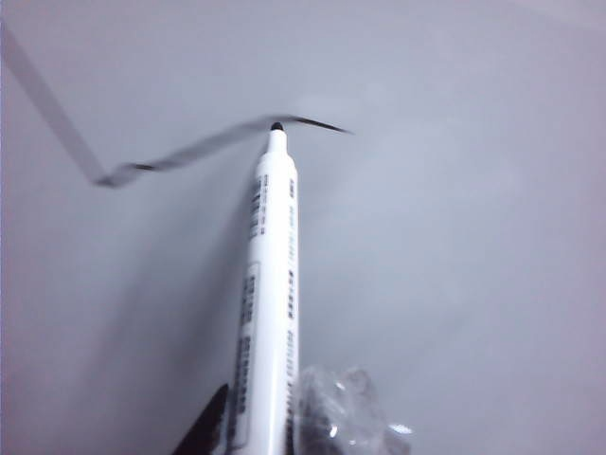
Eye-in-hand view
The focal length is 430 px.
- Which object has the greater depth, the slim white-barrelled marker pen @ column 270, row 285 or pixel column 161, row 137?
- pixel column 161, row 137
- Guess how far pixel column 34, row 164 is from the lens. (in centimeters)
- 19 cm
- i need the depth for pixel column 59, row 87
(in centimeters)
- 17 cm
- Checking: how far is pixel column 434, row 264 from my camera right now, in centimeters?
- 19 cm
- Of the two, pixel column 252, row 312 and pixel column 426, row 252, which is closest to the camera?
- pixel column 252, row 312
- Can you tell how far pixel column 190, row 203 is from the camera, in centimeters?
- 19 cm
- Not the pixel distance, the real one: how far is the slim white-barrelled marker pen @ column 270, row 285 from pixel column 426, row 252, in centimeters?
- 10 cm
